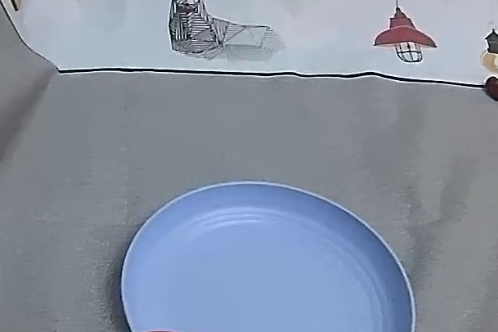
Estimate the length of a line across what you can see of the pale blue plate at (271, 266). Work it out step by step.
True size ~ 20.5 cm
Opposite edges: (136, 234), (414, 325)
Size in pixels = sqrt((414 - 136)**2 + (325 - 234)**2) = 293 px
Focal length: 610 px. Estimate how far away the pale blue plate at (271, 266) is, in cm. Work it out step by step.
Depth = focal length * true size / size in pixels = 610 * 20.5 / 293 = 42.7 cm
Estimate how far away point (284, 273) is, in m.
0.437
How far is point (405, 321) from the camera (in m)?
0.390
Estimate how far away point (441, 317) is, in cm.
41.3
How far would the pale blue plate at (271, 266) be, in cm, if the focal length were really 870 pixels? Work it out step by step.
Depth = focal length * true size / size in pixels = 870 * 20.5 / 293 = 60.9 cm
